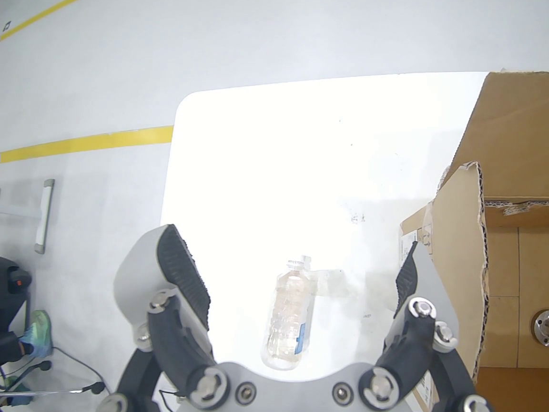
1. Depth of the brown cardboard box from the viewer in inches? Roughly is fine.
9 inches
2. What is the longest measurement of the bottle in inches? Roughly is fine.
8 inches
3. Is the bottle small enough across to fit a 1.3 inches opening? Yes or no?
No
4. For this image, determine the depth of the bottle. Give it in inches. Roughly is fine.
16 inches
